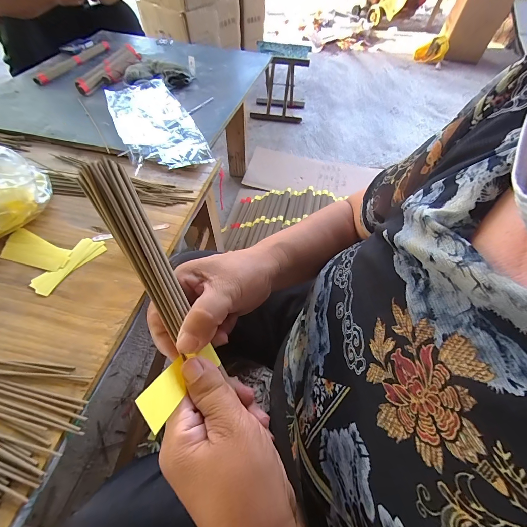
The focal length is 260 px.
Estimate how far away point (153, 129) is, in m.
0.636
